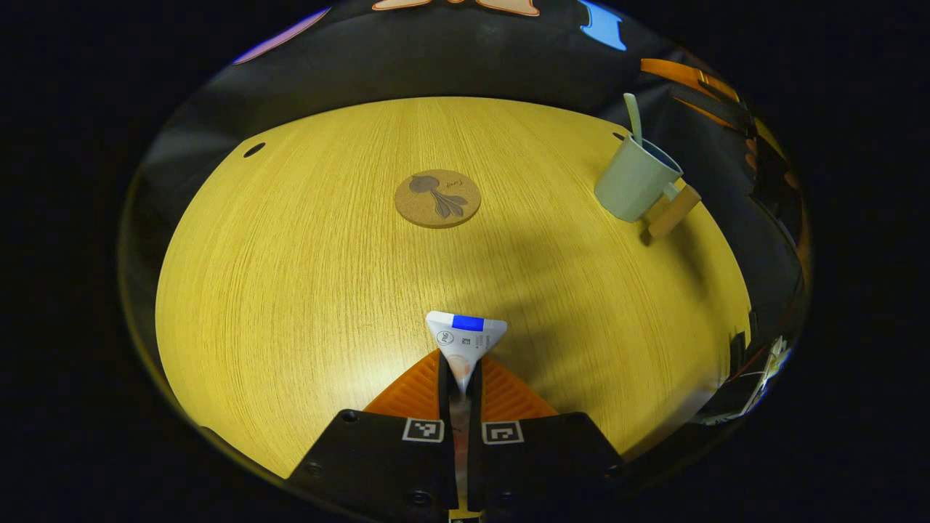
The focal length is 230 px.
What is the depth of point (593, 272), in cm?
18.9
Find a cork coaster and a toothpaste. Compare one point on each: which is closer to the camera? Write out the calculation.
Cork coaster: at (437, 197), depth ≈ 21.0 cm
Toothpaste: at (466, 335), depth ≈ 12.8 cm
Comparison: 12.8 < 21.0
Closer: toothpaste
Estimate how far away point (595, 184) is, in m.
0.257
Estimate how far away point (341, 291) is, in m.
0.161
